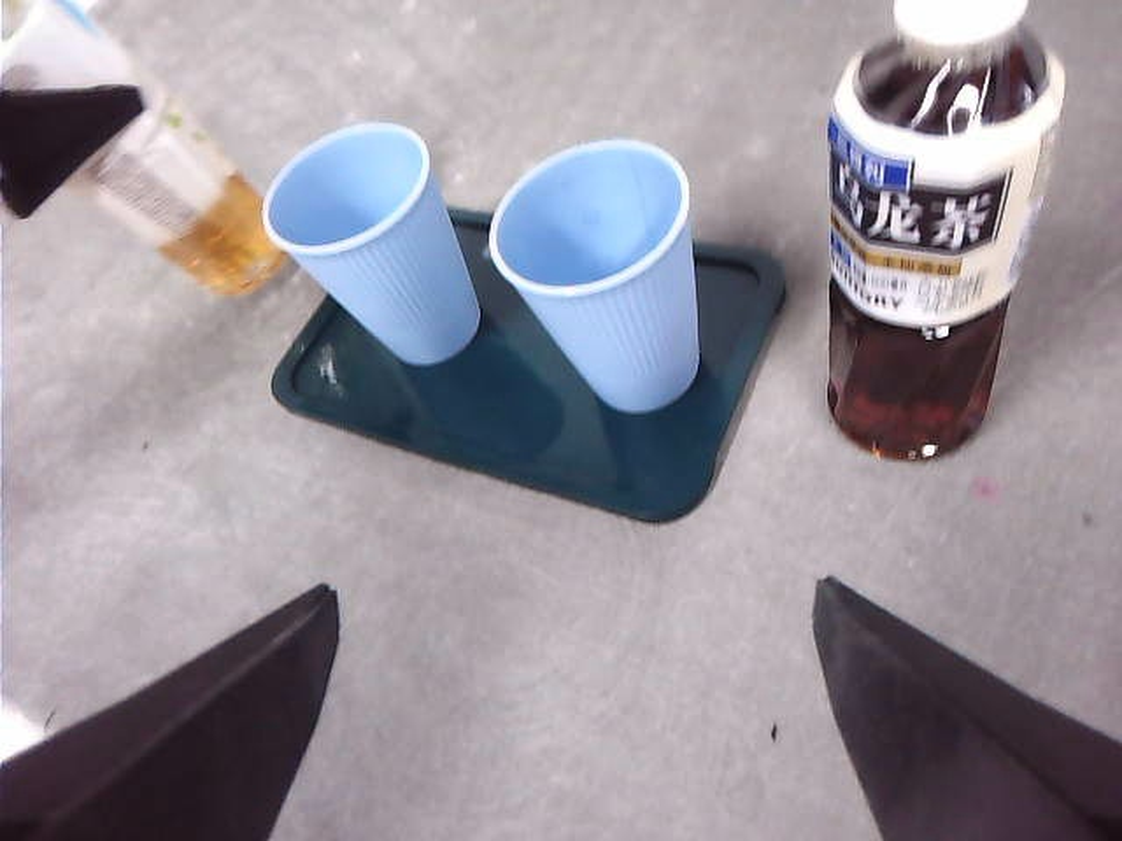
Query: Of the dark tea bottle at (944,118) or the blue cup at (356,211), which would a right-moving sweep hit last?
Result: the dark tea bottle
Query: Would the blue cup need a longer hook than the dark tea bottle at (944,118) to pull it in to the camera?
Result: yes
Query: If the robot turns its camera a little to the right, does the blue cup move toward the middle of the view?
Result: no
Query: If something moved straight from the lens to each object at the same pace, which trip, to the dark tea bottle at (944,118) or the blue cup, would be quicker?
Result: the dark tea bottle
